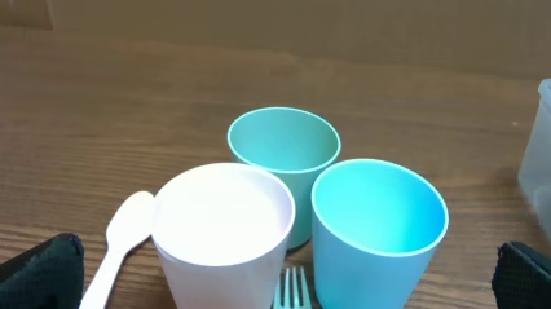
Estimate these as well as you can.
<question>If you ran np.fliplr on the photo, which side would the teal cup near x=382, y=215 appear on, left or right?</question>
<answer>left</answer>
<question>A crop window starts centred on the image; to move it farther from the teal cup near x=382, y=215, should it slide left or right?</question>
<answer>left</answer>
